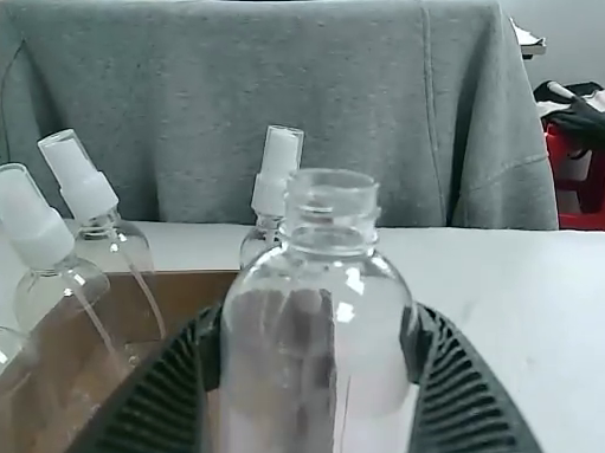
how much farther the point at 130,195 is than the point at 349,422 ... 45 centimeters
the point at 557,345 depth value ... 34 centimeters
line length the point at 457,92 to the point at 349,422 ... 41 centimeters
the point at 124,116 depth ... 53 centimeters
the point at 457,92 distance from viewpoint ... 47 centimeters
